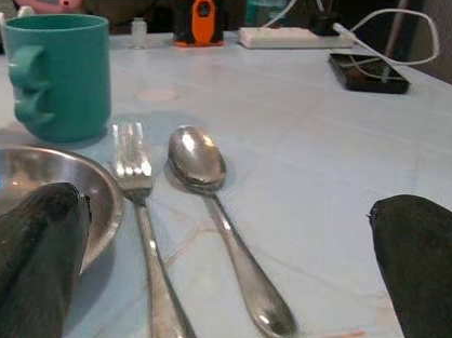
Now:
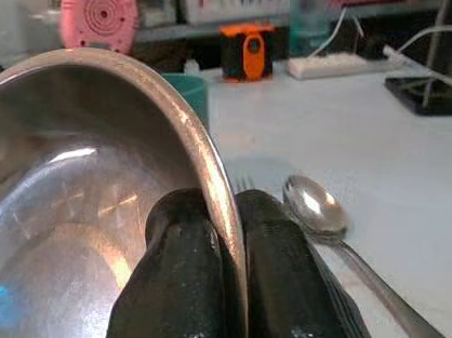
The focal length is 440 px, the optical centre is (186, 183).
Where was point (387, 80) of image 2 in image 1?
[331, 55]
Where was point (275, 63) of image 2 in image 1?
[229, 31]
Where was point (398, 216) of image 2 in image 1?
[283, 175]
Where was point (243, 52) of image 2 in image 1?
[192, 14]
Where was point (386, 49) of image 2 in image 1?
[337, 26]
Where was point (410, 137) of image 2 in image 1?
[330, 108]
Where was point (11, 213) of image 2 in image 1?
out of view
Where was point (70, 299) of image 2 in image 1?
out of view
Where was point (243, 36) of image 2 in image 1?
out of view
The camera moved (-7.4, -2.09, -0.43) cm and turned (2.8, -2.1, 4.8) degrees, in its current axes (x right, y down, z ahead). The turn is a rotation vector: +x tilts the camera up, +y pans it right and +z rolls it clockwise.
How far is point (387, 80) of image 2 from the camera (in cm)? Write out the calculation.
Same point in image 1: (331, 55)
Lens distortion: small
With the camera's turn undone = (331, 55) rotated by (-2.8, 2.1, -4.8) degrees = (337, 64)
Shift in x = 337 − 387 = -50 px
Pixels from centre = 337 − 186 = 151 px
Depth = (focal length × move right − pixels from centre × move ahead) / shift = (440 × (-7.4) − 151 × (-0.43)) / (-50) = (-3256 − (-64.93)) / (-50) = -3191.07 / (-50) = 63.8 cm
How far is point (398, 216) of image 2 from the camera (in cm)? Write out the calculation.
Same point in image 1: (283, 175)
Lens distortion: small
With the camera's turn undone = (283, 175) rotated by (-2.8, 2.1, -4.8) degrees = (300, 188)
Shift in x = 300 − 398 = -98 px
Pixels from centre = 300 − 186 = 114 px
Depth = (focal length × move right − pixels from centre × move ahead) / shift = (440 × (-7.4) − 114 × (-0.43)) / (-98) = (-3256 − (-49.02)) / (-98) = -3206.98 / (-98) = 32.7 cm
